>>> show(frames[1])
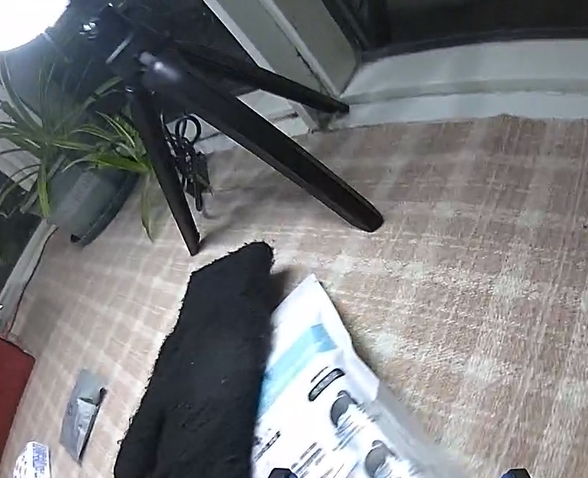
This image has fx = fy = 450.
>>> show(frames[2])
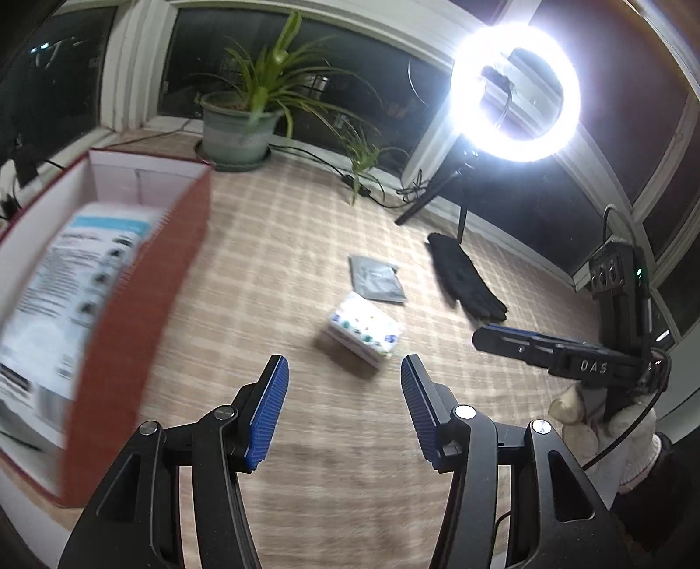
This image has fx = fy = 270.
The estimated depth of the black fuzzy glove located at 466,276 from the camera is 17.2 inches.
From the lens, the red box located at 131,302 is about 5.2 inches away.
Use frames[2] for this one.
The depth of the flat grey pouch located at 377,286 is 13.7 inches.
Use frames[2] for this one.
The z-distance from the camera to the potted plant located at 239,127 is 13.5 inches.
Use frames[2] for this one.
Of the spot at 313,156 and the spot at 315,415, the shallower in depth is the spot at 315,415.
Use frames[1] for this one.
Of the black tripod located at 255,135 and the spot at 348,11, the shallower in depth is the black tripod located at 255,135.
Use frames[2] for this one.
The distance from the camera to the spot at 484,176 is 22.6 inches.
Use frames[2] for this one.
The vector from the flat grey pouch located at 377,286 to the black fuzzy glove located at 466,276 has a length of 7.6 inches.
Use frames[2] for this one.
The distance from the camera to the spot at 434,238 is 18.4 inches.
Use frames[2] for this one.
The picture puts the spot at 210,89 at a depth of 16.3 inches.
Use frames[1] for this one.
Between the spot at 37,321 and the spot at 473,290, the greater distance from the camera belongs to the spot at 37,321.
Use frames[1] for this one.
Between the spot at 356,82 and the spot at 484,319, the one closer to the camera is the spot at 484,319.
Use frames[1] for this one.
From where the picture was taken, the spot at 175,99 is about 9.2 inches away.
